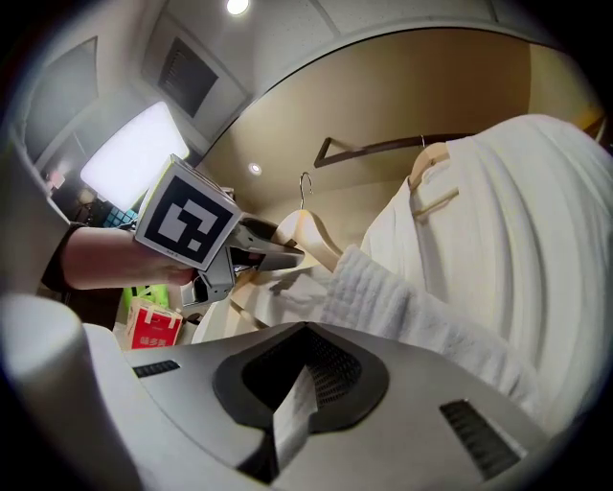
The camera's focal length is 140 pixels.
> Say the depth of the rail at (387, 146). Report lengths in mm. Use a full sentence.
The depth of the rail at (387, 146) is 309 mm.
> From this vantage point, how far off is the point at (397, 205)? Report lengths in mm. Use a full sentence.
The point at (397, 205) appears at a camera distance of 288 mm.
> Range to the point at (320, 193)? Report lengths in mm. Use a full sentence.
From the viewpoint of this photo, the point at (320, 193) is 802 mm away.
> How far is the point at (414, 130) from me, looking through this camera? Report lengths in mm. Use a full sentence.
The z-distance from the camera to the point at (414, 130) is 367 mm.
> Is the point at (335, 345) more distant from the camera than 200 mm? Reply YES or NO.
NO
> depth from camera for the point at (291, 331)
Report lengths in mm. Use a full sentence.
The camera is separated from the point at (291, 331) by 94 mm.
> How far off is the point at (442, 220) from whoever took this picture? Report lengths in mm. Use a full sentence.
Measured from the camera, the point at (442, 220) is 189 mm away.
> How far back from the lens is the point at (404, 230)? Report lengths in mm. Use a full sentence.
The estimated depth of the point at (404, 230) from the camera is 239 mm.
